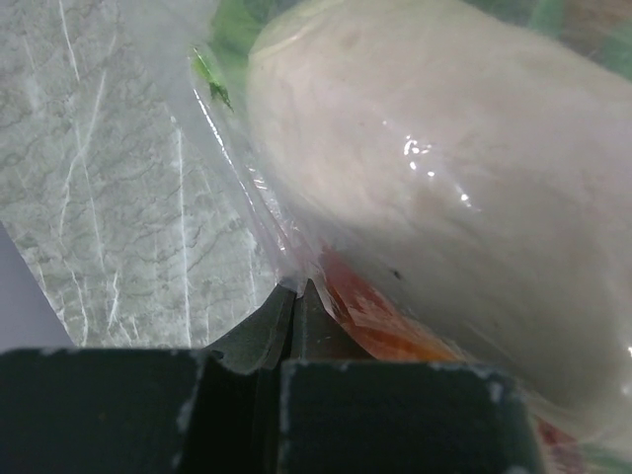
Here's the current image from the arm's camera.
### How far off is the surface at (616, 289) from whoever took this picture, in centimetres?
14.0 cm

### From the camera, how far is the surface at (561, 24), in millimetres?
121 mm

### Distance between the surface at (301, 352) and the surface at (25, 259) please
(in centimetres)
22.0 cm

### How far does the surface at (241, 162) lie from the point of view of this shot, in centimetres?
16.9 cm

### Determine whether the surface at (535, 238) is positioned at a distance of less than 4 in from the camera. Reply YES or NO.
NO

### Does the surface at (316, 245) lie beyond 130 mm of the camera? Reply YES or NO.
YES

